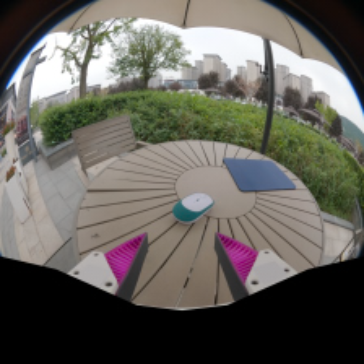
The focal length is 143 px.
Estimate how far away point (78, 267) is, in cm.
6.6
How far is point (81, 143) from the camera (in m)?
0.74
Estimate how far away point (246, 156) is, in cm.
58.7
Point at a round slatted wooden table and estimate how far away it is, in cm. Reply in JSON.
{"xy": [130, 204], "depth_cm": 33.0}
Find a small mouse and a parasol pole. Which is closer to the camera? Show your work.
Small mouse: pixel (194, 207), depth ≈ 29.4 cm
Parasol pole: pixel (270, 85), depth ≈ 63.2 cm
Depths: 29.4 < 63.2
Closer: small mouse
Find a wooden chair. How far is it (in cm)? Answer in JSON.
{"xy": [107, 142], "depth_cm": 88.5}
